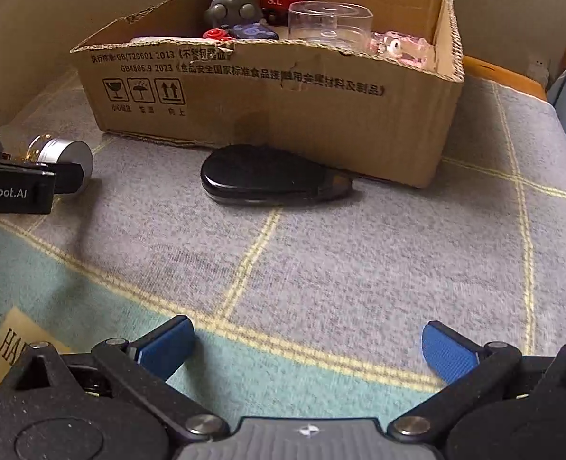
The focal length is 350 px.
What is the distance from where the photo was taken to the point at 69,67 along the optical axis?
1.190 ft

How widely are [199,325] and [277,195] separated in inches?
3.12

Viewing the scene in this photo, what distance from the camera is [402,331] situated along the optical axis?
14.8 cm

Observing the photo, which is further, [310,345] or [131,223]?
[131,223]

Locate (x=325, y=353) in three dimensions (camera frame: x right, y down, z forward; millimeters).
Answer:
(18, 53, 144)

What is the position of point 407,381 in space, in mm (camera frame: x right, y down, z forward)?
(52, 64, 133)

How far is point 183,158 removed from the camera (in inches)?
8.89

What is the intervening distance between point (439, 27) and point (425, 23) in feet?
0.085

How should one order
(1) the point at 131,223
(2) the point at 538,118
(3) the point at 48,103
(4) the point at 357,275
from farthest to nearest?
(3) the point at 48,103, (2) the point at 538,118, (1) the point at 131,223, (4) the point at 357,275

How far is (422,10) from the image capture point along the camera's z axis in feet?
0.991

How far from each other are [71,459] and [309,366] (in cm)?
11.2

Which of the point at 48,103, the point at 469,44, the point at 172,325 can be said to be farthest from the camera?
the point at 469,44

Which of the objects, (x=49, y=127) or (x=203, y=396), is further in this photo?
(x=49, y=127)

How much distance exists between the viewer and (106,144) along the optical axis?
0.797 feet

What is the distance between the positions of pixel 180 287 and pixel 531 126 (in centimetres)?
31.2

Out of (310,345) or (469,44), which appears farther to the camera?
(469,44)

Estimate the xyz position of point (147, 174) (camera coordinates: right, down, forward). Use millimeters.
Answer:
(-89, -37, 219)

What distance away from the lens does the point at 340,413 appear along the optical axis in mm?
127

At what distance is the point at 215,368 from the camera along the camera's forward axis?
0.464 ft

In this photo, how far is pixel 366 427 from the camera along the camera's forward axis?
56mm

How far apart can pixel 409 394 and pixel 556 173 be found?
0.215 meters

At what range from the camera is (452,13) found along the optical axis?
0.229 metres

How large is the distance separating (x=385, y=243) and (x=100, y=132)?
23.3cm
